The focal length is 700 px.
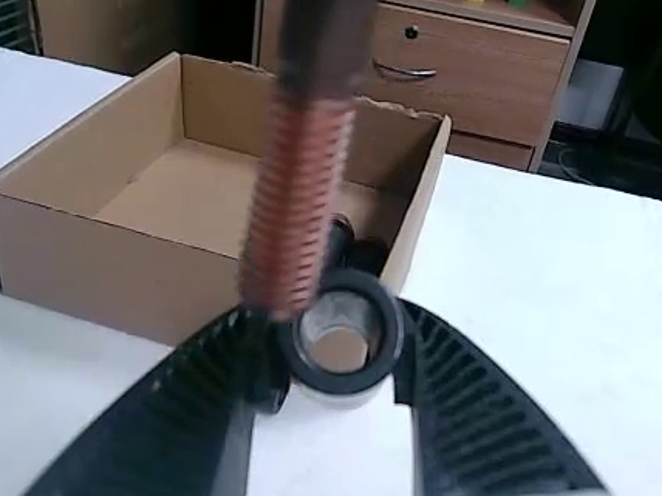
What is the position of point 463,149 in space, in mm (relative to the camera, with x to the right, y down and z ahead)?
(261, -195, 1354)

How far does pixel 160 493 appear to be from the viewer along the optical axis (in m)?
0.089

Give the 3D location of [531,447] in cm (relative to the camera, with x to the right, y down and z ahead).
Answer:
(2.8, 2.7, 9.6)

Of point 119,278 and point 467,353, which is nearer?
point 467,353

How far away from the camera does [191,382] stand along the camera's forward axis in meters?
0.112

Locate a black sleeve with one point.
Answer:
(347, 332)

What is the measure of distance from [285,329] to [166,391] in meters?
0.024

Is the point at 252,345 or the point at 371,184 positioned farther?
the point at 371,184

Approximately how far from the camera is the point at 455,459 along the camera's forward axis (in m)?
0.095

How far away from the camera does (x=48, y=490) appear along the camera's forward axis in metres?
0.089

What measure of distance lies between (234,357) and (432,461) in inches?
1.56

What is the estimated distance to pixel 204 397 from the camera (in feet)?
0.356

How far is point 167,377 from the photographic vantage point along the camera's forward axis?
11.3 cm

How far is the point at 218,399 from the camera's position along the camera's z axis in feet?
0.355

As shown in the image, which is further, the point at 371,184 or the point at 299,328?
the point at 371,184

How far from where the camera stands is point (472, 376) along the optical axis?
11.2 centimetres

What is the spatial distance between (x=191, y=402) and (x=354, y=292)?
0.037m
